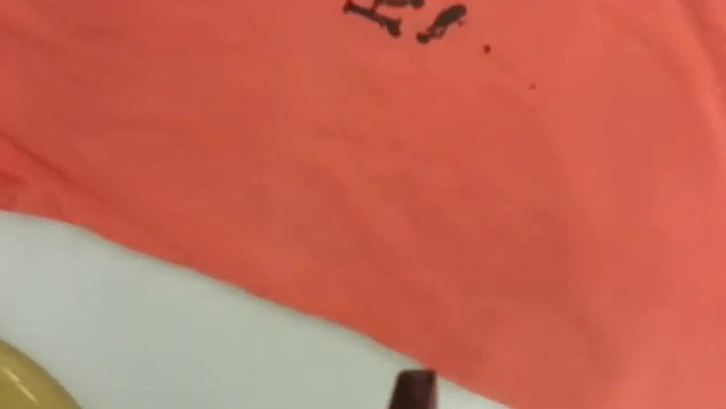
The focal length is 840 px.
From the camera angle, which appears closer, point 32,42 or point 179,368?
point 32,42

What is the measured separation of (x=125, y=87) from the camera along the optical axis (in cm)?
30.7

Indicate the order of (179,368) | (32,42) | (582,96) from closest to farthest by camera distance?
(582,96)
(32,42)
(179,368)

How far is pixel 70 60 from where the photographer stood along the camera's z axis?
1.012ft

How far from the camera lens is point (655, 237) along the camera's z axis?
28.4cm

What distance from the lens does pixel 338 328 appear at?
12.84 inches

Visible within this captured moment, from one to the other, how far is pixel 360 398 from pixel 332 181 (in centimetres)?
9.2

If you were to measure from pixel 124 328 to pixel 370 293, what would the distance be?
0.102 m

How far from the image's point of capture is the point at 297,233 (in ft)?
1.025

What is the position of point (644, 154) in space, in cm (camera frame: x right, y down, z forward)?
(9.5, -1.8, 27.6)

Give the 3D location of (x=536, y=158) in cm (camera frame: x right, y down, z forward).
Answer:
(5.9, -1.6, 28.4)

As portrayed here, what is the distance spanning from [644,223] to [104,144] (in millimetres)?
191

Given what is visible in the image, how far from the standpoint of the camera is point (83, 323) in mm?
350

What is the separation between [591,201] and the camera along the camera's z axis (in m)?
0.285

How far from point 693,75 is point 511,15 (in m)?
0.062

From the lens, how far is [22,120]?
31.9 centimetres

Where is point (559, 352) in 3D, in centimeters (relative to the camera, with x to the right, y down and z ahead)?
(7.3, 5.5, 30.5)

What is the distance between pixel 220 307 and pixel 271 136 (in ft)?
0.244

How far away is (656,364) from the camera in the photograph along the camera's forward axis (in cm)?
29.8

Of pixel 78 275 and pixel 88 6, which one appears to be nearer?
pixel 88 6

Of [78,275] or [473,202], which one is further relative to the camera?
[78,275]

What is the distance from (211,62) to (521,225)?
0.118m

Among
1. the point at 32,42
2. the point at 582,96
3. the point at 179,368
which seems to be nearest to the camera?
the point at 582,96
